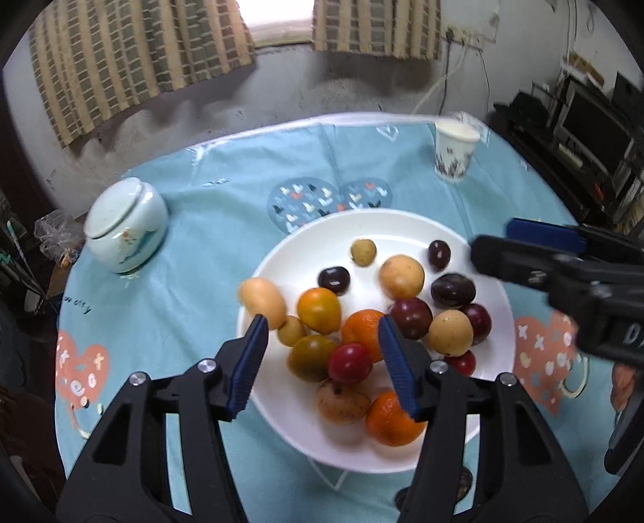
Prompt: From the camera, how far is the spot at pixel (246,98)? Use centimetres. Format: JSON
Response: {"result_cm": 74.5}

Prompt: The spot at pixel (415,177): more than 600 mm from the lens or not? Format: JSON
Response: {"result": false}

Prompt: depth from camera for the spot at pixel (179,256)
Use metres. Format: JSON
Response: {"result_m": 0.278}

